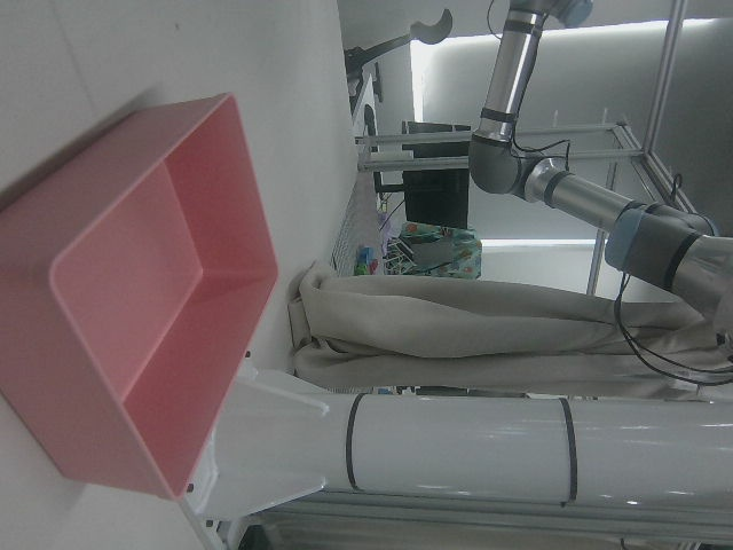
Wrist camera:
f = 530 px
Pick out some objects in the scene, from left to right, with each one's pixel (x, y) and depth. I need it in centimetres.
1. pink plastic box: [138, 279], 54.7 cm
2. beige cloth: [379, 330], 100.4 cm

